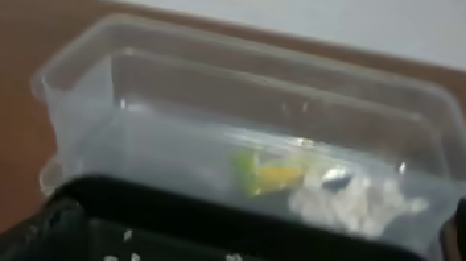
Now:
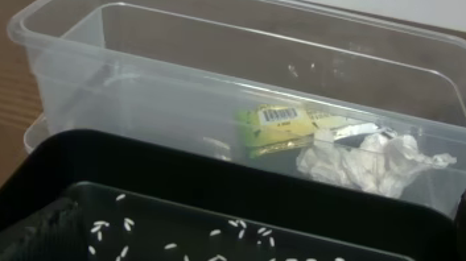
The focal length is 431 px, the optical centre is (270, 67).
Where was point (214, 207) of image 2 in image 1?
[212, 243]
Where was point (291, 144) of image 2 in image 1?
[282, 185]
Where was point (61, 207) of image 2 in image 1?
on the gripper
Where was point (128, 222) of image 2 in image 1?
[135, 257]
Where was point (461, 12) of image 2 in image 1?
[445, 50]
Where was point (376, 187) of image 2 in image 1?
[360, 228]
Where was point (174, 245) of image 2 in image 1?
out of view
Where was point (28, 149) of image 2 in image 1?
[44, 189]
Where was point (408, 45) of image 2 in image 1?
[391, 92]
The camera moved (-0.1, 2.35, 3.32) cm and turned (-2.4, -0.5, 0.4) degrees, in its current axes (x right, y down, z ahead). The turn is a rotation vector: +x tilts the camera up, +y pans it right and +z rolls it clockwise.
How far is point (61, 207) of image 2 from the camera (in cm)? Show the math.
Same point in image 1: it moves with the camera, so can't triangulate
Depth ≈ 8.7 cm
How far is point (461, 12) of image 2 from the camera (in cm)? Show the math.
Same point in image 1: (445, 50)
Lens distortion: small
Corrected for the turn = (445, 50) rotated by (2.4, 0.5, -0.4) degrees = (450, 31)
Shift in y = 31 − 12 = 19 px
Pixels from centre = 31 − 67 = -36 px
Depth = (focal length × move down − pixels from centre × move ahead) / shift = (431 × 2.35 − (-36) × 3.32) / 19 = (1012.85 − (-119.52)) / 19 = 1132.37 / 19 = 59.6 cm
